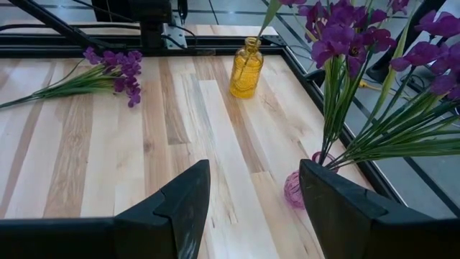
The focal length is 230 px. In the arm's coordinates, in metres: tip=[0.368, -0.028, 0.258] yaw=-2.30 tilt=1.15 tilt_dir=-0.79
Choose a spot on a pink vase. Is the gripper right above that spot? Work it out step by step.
Pink vase: at (292, 193)
Going straight down, the gripper lands: below the image
Error right in the image ≈ 0.113 m
Error up in the image ≈ 0.120 m
Image right, in the arm's axes = (cos(yaw), sin(yaw)) = (cos(-2.30), sin(-2.30)) = (-0.666, -0.746)
Image up, in the arm's axes = (-sin(yaw), cos(yaw)) = (0.746, -0.666)
Move = error right × image right + error up × image up = 0.113 × (-0.666, -0.746) + 0.120 × (0.746, -0.666) = (0.014, -0.164) m
Goal = tip + move = (0.368, -0.028) + (0.014, -0.164) = (0.382, -0.192) m
Distance to move = √(0.014² + (-0.164)²) = 0.165 m
Lined up (within 0.02 m)? 0.165 ≥ 0.02, so no
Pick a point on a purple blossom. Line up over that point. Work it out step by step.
Purple blossom: at (424, 53)
Going straight down, the gripper lands: below the image
Error right in the image ≈ 0.136 m
Error up in the image ≈ 0.106 m
Image right, in the arm's axes = (cos(yaw), sin(yaw)) = (cos(-2.30), sin(-2.30)) = (-0.666, -0.746)
Image up, in the arm's axes = (-sin(yaw), cos(yaw)) = (0.746, -0.666)
Move = error right × image right + error up × image up = 0.136 × (-0.666, -0.746) + 0.106 × (0.746, -0.666) = (-0.012, -0.172) m
Goal = tip + move = (0.368, -0.028) + (-0.012, -0.172) = (0.356, -0.200) m
Distance to move = √((-0.012)² + (-0.172)²) = 0.172 m
Already lined up (within 0.02 m)? 0.172 ≥ 0.02, so no
